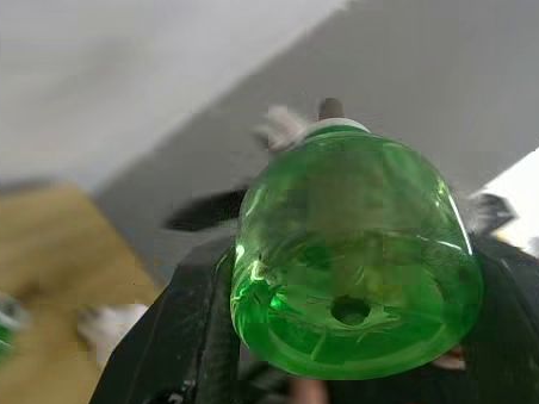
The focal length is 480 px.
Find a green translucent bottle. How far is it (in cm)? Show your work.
Pixel: (358, 274)
Endpoints: (236, 249), (470, 249)
Span in pixels = 470 − 236 = 234 px
Actual span ≈ 3.8 cm
Depth = focal length × actual span / span in pixels = 480 × 3.8 / 234 = 7.8 cm
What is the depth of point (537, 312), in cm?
6.5
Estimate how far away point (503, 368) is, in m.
0.072
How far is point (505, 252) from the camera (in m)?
0.078
